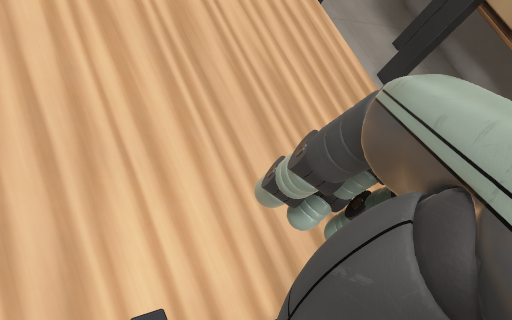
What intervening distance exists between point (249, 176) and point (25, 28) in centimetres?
36.7

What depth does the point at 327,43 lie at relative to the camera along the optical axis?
1.081 meters

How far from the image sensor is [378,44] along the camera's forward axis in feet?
10.110

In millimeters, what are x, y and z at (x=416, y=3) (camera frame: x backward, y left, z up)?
(-3719, -1227, 1197)

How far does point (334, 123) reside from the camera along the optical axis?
0.583 ft

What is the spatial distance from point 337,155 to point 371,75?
2.726 meters

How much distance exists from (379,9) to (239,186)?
10.149 feet

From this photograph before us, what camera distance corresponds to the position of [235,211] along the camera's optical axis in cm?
65.9

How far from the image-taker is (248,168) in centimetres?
72.1

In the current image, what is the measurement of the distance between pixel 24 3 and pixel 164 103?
0.777ft

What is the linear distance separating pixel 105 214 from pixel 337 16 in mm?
2716

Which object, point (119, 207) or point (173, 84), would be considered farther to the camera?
point (173, 84)

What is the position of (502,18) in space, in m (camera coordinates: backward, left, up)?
(-2.655, -1.345, 0.772)

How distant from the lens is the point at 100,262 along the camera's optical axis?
1.708 feet

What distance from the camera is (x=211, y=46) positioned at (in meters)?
0.851

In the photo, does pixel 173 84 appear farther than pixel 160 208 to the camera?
Yes

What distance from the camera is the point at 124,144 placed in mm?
629

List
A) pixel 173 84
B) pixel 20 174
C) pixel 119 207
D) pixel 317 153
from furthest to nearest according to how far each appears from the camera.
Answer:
1. pixel 173 84
2. pixel 119 207
3. pixel 20 174
4. pixel 317 153

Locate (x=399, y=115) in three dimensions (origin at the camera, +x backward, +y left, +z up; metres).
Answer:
(-0.126, -0.037, 0.011)

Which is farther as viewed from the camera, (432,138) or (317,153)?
(317,153)

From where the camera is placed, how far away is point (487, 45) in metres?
3.349

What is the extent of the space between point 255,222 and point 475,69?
3245 millimetres

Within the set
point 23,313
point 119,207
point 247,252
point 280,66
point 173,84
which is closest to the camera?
point 23,313
